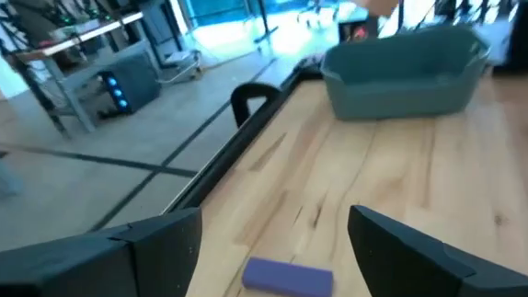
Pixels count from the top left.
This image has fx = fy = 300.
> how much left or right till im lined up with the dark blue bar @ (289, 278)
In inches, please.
Right by 1.0 inches.
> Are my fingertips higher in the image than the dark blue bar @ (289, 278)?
Yes.
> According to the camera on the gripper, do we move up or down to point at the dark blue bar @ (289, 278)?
Down.
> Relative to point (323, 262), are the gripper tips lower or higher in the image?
Higher.
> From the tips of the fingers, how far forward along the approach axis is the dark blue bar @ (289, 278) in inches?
Around 4.2 inches.
